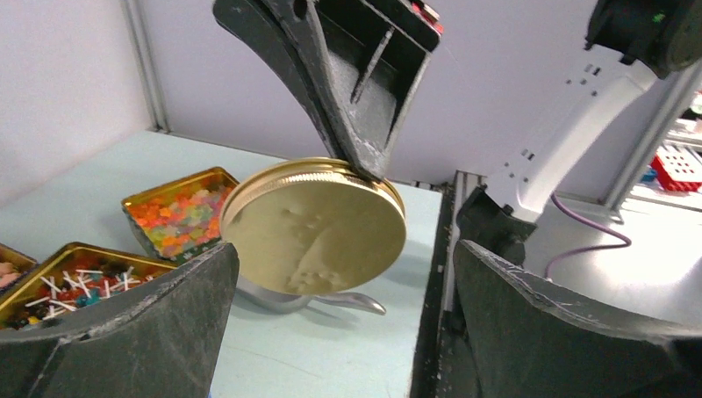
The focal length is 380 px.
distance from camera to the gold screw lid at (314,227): 16.2 centimeters
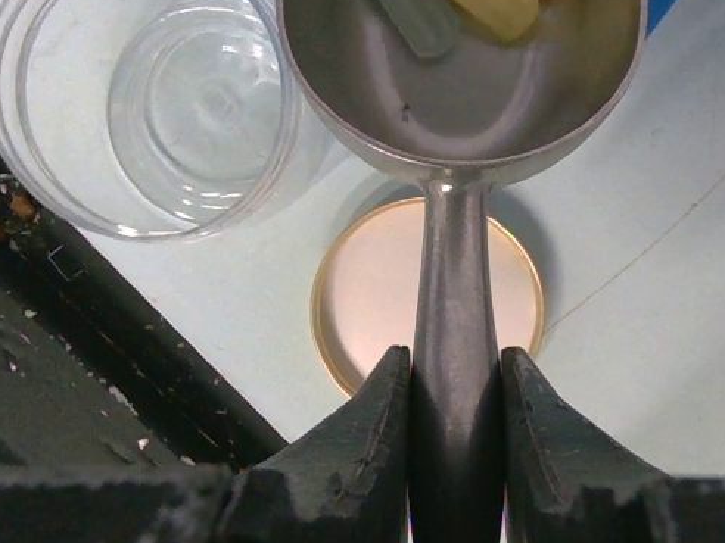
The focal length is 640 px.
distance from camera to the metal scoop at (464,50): 16.7 centimeters
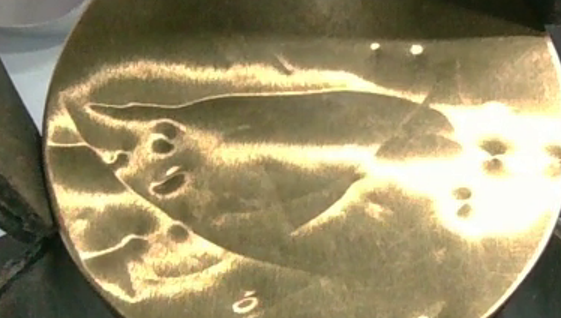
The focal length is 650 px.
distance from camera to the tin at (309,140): 9.6 centimeters
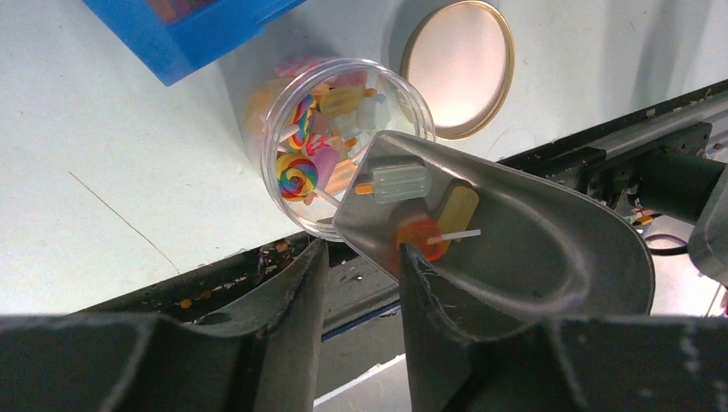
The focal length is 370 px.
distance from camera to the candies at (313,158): 18.1 centimeters
